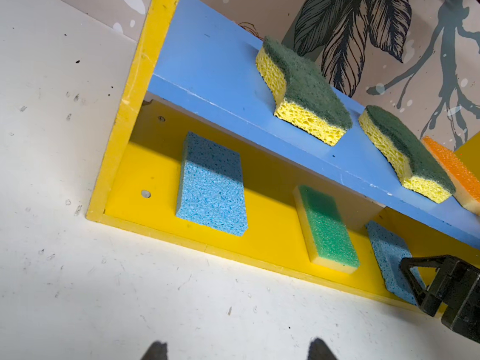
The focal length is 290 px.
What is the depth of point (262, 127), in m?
0.200
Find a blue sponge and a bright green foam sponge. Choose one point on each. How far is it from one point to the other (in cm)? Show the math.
Blue sponge: pixel (210, 186), depth ≈ 31.7 cm
Bright green foam sponge: pixel (332, 253), depth ≈ 34.8 cm
Offset in the image plane ≈ 16.4 cm
Depth offset = 34.8 − 31.7 = 3.1 cm
Distance = √(offset in the image plane² + depth offset²) = √(16.4² + 3.1²) = 16.7 cm
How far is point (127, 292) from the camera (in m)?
0.227
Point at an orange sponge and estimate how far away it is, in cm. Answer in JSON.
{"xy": [474, 196], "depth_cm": 33.8}
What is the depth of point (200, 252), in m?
0.288
